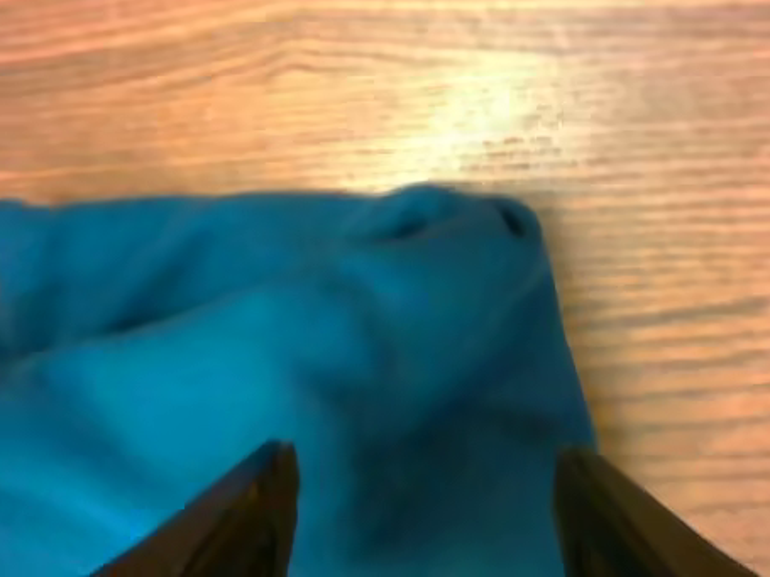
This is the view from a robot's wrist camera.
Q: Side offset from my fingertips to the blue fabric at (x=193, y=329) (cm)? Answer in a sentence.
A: For the fingers to line up with the blue fabric at (x=193, y=329), the hand should shift 6.2 cm to the left.
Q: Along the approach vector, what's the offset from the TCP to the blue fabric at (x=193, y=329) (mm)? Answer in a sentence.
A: Counting only the direction the gripper points, the blue fabric at (x=193, y=329) is ahead of the jaw tips by 55 mm.
